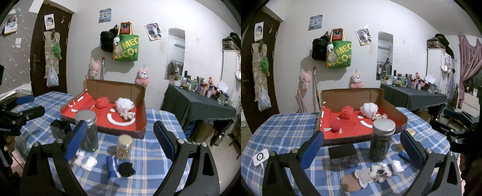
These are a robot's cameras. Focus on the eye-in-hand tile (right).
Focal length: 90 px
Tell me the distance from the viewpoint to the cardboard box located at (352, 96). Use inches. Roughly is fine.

Looks like 21 in.

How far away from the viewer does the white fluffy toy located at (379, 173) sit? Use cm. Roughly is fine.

Roughly 19 cm from the viewpoint.

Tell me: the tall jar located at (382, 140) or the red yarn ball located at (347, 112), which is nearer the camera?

The tall jar is the nearer one.

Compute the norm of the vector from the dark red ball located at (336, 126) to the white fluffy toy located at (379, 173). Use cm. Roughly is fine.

approx 25 cm

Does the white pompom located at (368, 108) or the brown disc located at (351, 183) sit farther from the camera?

The more distant is the white pompom.

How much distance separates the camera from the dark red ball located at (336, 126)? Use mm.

The dark red ball located at (336, 126) sits about 365 mm away.

